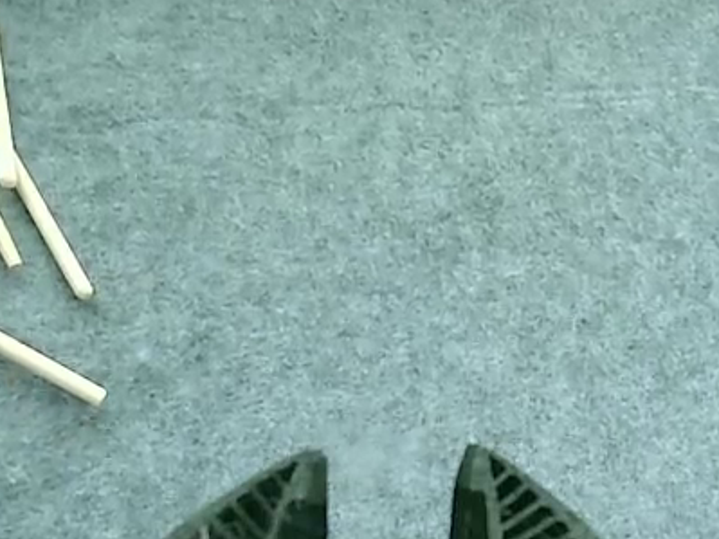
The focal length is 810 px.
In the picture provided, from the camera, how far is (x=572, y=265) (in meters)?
0.339

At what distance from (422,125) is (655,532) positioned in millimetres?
189

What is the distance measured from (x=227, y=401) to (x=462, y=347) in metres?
0.091

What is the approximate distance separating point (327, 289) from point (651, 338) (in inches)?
5.39

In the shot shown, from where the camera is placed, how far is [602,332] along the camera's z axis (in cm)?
32.6

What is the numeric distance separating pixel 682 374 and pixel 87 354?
0.749 ft

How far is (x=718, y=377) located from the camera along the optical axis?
0.331 metres

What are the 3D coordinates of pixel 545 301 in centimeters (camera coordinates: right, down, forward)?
(7.5, 1.3, 32.6)

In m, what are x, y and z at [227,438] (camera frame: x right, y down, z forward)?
(-0.043, 0.055, 0.264)

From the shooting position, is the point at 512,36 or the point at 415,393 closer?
the point at 415,393

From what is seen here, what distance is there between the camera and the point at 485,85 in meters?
0.379

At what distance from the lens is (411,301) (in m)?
0.309

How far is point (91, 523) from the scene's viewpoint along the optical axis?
0.786ft

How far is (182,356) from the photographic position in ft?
0.900

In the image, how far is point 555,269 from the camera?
336 millimetres

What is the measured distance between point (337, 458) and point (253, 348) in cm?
4.8

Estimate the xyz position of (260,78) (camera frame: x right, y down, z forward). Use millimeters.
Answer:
(-41, -79, 344)

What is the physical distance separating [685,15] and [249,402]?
331 mm

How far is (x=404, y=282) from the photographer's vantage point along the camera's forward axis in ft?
1.028

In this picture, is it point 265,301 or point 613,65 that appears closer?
point 265,301
